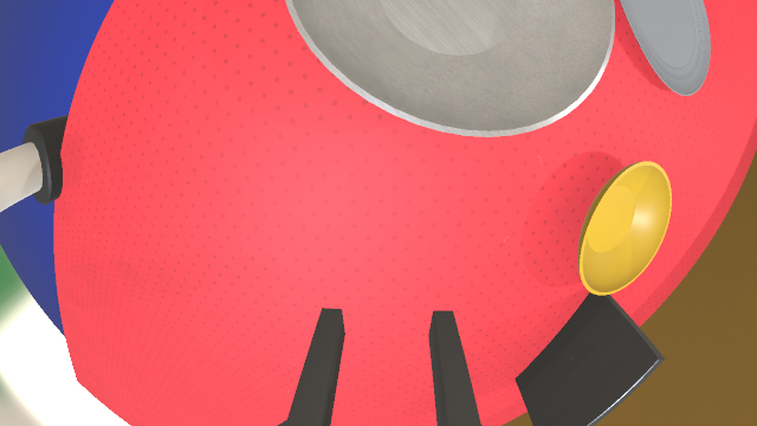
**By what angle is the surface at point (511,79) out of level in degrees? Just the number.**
39

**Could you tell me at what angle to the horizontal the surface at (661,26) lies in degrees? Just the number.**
0

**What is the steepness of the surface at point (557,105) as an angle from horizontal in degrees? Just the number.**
74

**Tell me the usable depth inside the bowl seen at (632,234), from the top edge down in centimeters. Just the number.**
2.5

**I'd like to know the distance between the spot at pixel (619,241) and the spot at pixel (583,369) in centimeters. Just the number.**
11.5

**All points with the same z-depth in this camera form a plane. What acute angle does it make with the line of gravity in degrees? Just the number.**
67

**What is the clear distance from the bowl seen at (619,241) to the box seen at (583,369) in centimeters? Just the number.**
1.2

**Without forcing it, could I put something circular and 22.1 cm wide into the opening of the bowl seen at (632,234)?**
No

